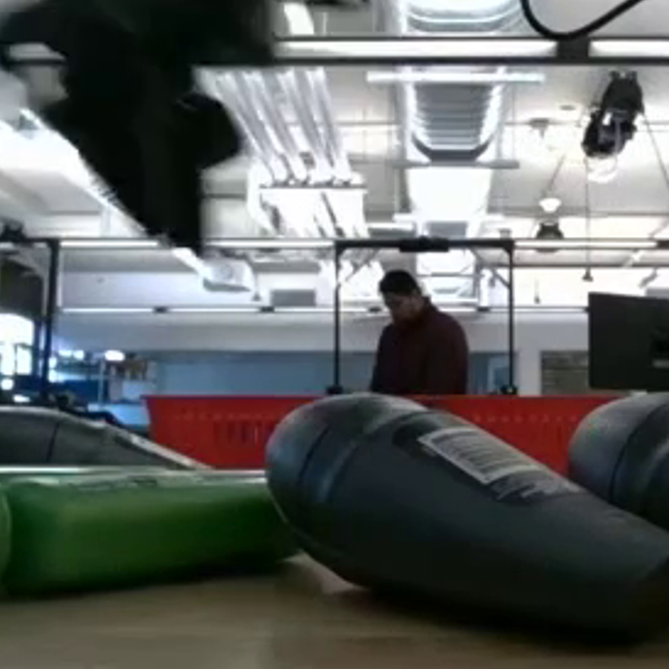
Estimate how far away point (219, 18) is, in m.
0.393
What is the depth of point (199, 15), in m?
0.394
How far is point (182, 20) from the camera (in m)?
0.395
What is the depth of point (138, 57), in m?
0.358
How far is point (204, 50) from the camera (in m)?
0.427
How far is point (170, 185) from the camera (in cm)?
44.1
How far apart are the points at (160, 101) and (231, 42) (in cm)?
5.4
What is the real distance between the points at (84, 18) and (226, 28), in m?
0.070
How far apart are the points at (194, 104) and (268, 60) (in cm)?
6.8
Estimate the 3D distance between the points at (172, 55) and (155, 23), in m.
0.028
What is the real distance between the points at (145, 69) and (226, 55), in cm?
7.6
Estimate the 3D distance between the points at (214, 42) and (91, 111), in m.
0.079
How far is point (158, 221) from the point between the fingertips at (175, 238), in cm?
2.9
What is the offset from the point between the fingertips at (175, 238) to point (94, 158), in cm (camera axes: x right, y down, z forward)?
-2.7, -3.3, -3.4
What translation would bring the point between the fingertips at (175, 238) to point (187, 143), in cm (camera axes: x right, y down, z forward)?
-0.5, -5.9, 3.8
